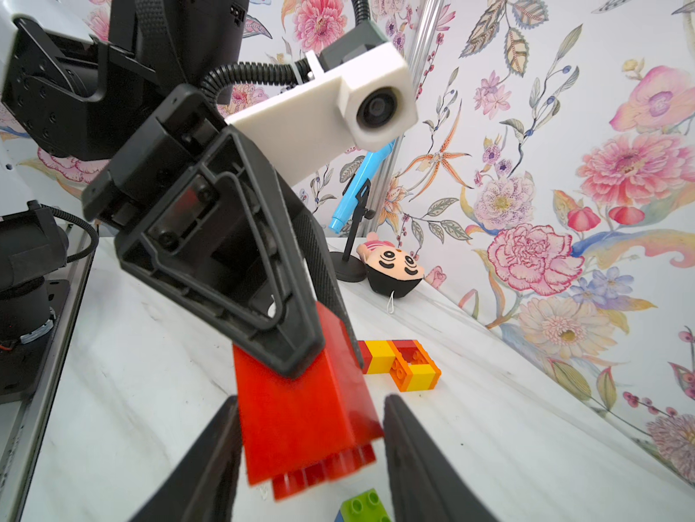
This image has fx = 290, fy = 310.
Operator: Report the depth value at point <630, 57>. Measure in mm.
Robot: Its depth is about 491 millimeters.
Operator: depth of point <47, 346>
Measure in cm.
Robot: The camera is 30.7 centimeters from point <47, 346>.
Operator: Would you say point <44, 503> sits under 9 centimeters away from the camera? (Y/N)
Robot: N
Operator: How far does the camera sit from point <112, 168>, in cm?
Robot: About 9.5 centimeters from the camera.
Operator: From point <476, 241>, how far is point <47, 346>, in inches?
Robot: ~30.3 inches
